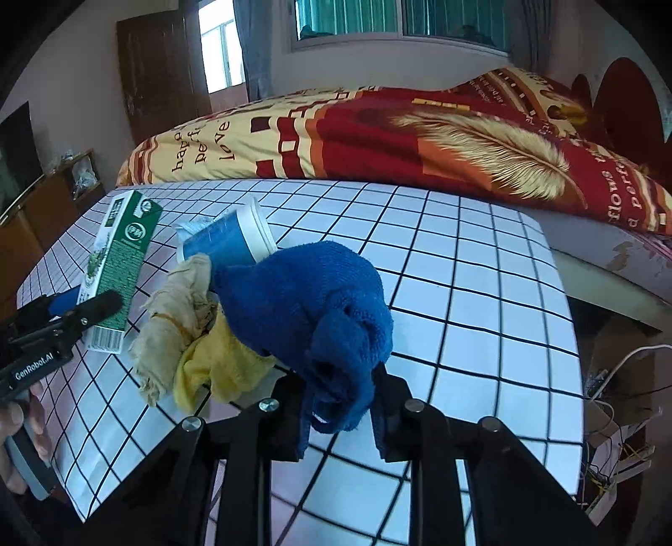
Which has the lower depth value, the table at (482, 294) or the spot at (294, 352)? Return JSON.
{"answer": "spot at (294, 352)"}
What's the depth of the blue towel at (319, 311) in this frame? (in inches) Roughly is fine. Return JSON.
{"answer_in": 4}
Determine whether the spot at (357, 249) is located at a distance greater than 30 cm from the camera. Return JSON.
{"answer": false}
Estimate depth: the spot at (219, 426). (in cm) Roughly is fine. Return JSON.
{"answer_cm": 7}
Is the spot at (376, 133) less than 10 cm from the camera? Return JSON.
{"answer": false}
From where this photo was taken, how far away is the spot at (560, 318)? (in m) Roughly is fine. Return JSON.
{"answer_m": 0.17}
